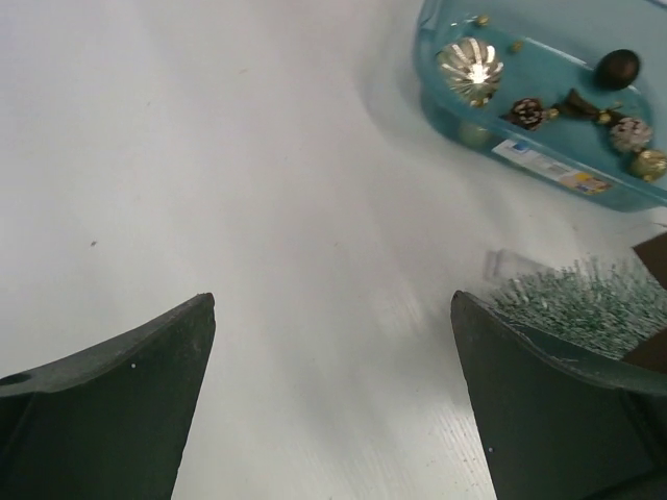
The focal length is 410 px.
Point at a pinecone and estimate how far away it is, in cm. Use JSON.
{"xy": [631, 134], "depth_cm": 47.6}
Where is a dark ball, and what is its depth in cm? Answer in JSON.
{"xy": [617, 70], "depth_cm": 49.3}
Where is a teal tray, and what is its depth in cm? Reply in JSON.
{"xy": [568, 35], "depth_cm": 51.2}
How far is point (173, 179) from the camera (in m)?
0.401
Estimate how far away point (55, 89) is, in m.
0.405
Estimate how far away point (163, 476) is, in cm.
10.5
